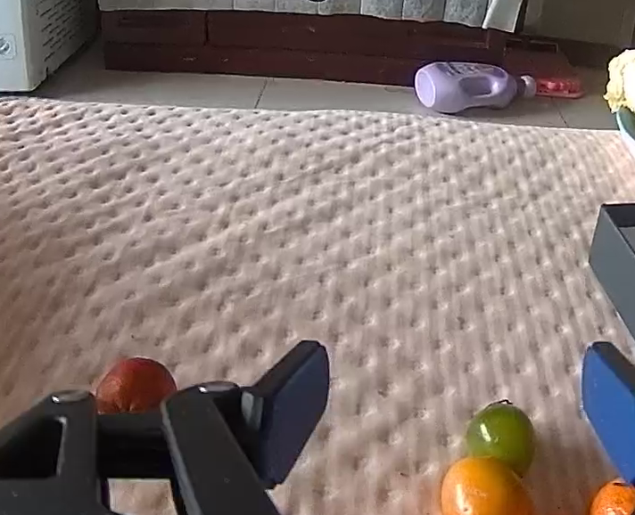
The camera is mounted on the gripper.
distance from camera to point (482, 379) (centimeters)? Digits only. 29.9
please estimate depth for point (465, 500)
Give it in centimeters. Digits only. 22.0
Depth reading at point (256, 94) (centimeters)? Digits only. 169.4
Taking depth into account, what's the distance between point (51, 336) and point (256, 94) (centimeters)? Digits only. 145.3
